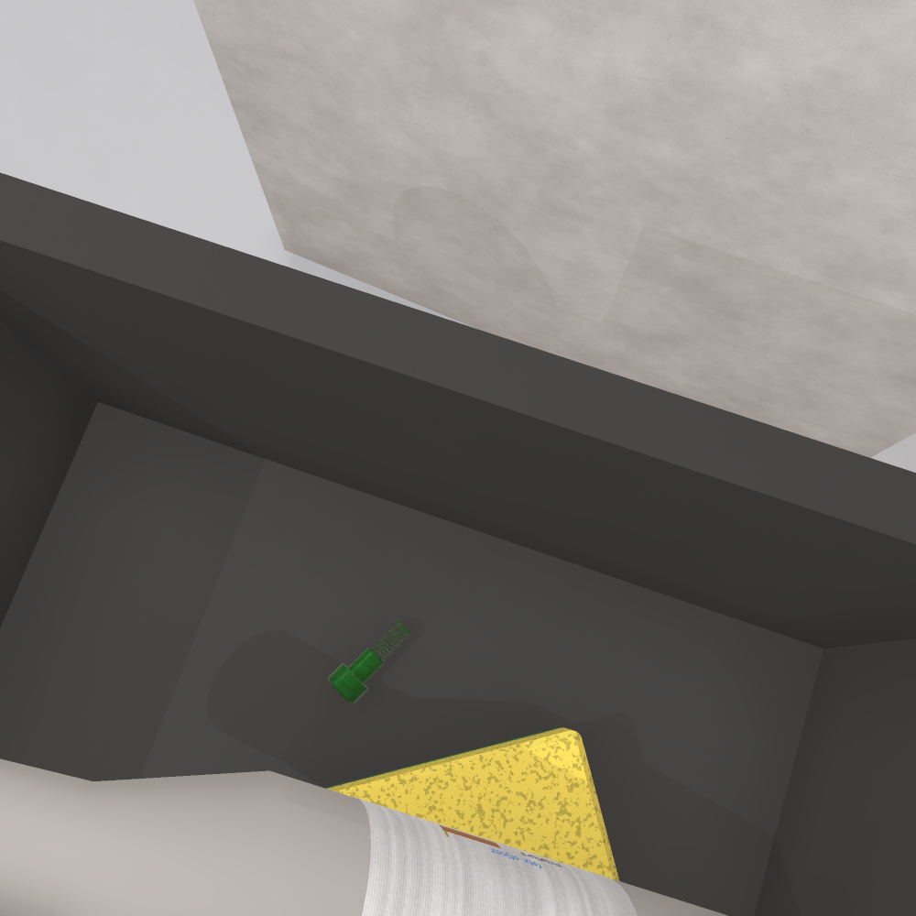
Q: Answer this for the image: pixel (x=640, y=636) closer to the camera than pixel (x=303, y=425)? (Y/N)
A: N
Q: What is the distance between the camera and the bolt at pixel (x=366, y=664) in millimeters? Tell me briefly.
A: About 352 millimetres from the camera.
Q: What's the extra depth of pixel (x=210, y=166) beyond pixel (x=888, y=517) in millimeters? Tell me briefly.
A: 1012 millimetres behind.
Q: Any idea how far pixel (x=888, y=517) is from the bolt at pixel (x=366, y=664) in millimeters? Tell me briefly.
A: About 195 millimetres.
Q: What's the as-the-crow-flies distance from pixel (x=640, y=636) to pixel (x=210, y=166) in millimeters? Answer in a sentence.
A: I'd say 1005 millimetres.
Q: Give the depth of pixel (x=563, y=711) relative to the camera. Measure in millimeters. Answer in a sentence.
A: It's about 359 millimetres away.
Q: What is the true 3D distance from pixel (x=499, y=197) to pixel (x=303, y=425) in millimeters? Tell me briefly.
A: 602 millimetres or so.
